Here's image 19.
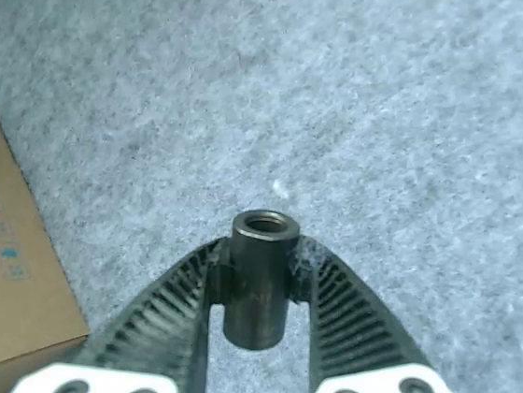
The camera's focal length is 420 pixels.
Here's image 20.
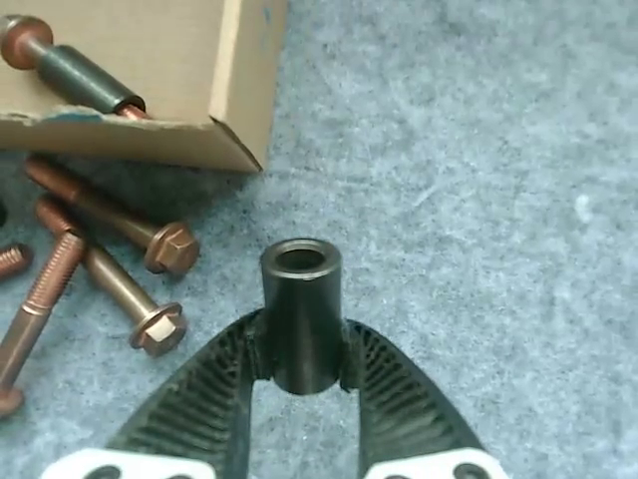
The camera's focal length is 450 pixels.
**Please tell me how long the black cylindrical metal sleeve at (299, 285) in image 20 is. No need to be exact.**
~4 centimeters

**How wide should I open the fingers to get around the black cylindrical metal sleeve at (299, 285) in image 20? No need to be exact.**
~2 centimeters

